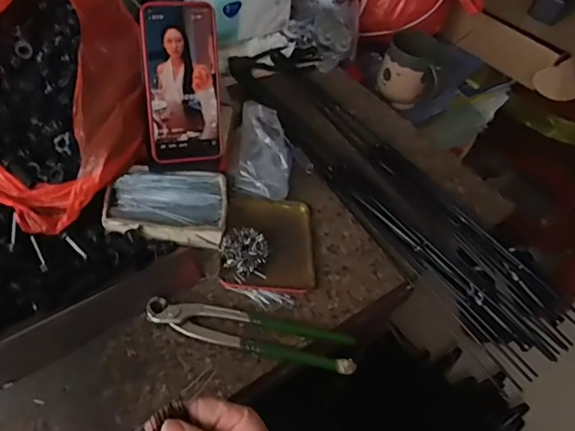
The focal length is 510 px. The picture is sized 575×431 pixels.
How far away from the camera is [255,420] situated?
0.38 m

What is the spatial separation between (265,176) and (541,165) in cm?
136.3

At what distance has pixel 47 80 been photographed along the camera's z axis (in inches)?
19.31

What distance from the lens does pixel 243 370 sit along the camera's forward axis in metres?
0.47

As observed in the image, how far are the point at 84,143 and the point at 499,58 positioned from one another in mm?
858

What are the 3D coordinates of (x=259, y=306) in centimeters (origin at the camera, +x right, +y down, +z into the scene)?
(-3.0, 9.2, 52.1)

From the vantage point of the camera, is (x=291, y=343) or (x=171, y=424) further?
(x=291, y=343)

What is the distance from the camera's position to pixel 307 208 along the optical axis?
0.62m

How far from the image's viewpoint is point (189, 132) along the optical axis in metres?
0.54

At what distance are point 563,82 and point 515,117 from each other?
2.312 ft

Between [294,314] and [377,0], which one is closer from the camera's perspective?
[294,314]

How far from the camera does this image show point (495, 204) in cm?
68.9

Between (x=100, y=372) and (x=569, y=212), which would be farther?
(x=569, y=212)

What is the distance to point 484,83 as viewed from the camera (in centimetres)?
112.5

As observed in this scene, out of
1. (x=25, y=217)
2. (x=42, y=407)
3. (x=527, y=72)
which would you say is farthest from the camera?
(x=527, y=72)

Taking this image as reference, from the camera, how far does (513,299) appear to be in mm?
606

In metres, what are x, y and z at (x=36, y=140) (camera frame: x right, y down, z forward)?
(-0.260, -0.077, 0.496)

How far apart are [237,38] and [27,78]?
356 mm

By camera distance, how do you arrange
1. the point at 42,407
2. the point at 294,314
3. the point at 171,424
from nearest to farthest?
the point at 171,424
the point at 42,407
the point at 294,314

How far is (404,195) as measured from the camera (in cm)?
65.7

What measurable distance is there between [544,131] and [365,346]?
96.4cm

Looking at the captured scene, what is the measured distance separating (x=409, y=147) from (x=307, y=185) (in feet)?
0.59

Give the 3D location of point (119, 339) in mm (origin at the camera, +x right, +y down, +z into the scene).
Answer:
(-158, 116, 467)
